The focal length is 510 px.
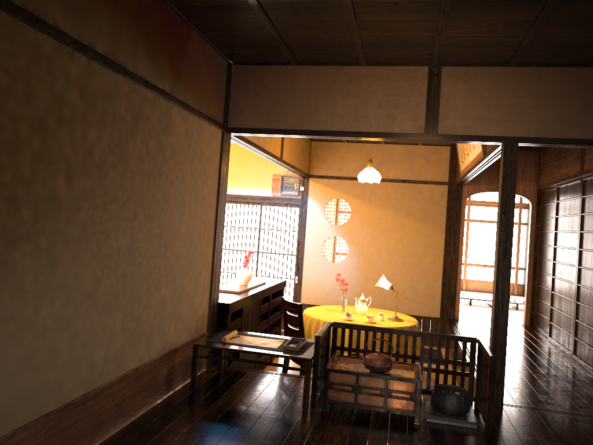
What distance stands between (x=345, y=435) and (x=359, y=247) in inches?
196

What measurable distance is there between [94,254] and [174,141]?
1.10 meters

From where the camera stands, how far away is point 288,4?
3.16 m

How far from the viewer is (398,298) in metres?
7.86

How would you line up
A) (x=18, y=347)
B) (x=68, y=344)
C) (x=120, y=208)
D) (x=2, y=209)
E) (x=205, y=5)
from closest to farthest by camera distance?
(x=2, y=209)
(x=18, y=347)
(x=68, y=344)
(x=120, y=208)
(x=205, y=5)

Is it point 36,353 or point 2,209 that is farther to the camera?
point 36,353

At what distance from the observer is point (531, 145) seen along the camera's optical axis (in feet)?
13.1

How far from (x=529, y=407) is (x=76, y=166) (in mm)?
3613

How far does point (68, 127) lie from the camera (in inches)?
94.2

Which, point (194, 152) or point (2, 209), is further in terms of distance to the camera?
point (194, 152)

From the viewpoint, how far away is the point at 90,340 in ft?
8.77

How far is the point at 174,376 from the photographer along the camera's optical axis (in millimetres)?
3689

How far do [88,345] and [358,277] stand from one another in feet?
18.8

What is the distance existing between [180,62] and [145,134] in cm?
69

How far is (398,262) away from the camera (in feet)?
25.8

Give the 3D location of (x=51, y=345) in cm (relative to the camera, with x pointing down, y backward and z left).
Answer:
(64, -237, 113)

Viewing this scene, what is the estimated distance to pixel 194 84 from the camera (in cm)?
373

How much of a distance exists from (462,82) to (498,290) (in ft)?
5.37

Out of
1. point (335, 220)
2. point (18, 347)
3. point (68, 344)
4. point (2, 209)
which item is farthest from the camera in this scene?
point (335, 220)

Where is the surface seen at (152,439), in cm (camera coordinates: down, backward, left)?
(130, -289, 81)

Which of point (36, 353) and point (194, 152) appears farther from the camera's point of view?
point (194, 152)

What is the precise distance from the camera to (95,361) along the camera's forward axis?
272 centimetres

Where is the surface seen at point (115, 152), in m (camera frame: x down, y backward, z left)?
(-0.30, -2.79, 0.98)
